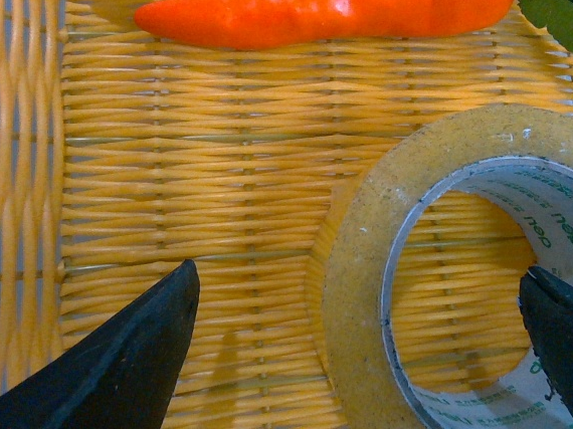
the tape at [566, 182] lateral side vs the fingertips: right
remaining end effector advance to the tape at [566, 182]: 2.2 centimeters
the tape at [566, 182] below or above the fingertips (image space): above
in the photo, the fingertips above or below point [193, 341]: above
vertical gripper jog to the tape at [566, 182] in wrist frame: 1.5 centimeters up
